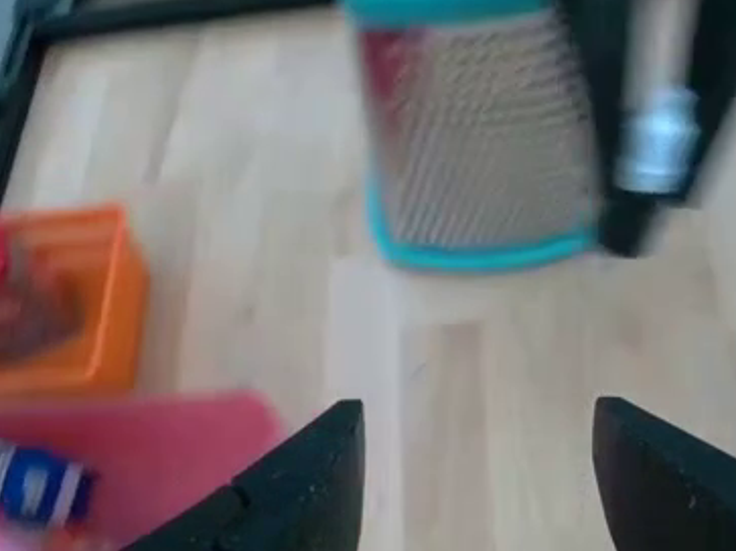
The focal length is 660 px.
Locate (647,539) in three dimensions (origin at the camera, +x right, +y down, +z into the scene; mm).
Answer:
(37, 35, 82)

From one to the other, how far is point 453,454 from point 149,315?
21.8 cm

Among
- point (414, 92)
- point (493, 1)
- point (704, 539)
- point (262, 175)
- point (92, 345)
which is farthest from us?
point (262, 175)

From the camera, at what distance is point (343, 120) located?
0.48 metres

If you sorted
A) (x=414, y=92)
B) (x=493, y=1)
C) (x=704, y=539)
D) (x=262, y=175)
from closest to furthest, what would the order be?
(x=704, y=539) < (x=493, y=1) < (x=414, y=92) < (x=262, y=175)

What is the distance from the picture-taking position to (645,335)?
362 millimetres

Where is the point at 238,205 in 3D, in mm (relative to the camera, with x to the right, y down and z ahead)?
(-88, -48, 462)

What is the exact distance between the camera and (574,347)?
36.8 cm

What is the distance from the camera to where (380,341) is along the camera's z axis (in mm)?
395

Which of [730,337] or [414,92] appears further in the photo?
[730,337]

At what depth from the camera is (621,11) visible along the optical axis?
0.15 m

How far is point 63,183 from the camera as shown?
1.648ft

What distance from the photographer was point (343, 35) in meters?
0.52

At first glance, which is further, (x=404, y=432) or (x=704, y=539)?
(x=404, y=432)

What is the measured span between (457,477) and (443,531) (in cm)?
2.9

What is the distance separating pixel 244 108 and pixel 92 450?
26.4cm

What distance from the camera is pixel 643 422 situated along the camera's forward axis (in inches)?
3.55

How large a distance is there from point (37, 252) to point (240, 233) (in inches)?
4.93

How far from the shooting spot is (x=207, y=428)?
1.161 ft

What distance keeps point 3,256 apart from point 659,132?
1.147ft

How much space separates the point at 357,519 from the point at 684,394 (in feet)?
1.00

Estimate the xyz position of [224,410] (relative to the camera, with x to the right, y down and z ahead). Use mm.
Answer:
(-72, 68, 334)
